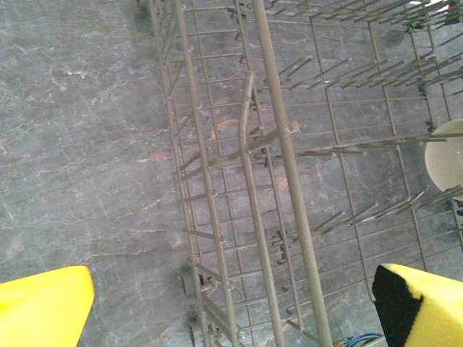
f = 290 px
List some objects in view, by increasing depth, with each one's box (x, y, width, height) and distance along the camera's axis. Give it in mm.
- gray dish rack: [149, 0, 314, 347], 404 mm
- white bowl: [425, 119, 38, 72], 471 mm

